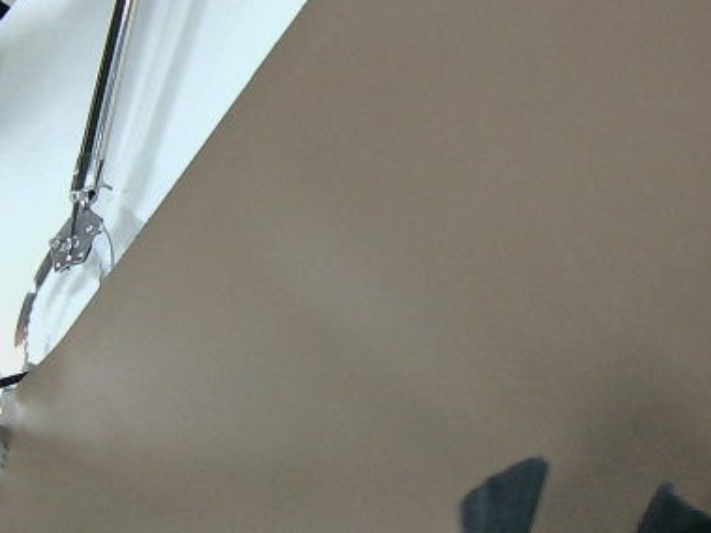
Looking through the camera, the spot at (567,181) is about 28.0 cm away.
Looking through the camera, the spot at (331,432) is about 29.7 cm away.
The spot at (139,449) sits 35.4 cm from the camera.
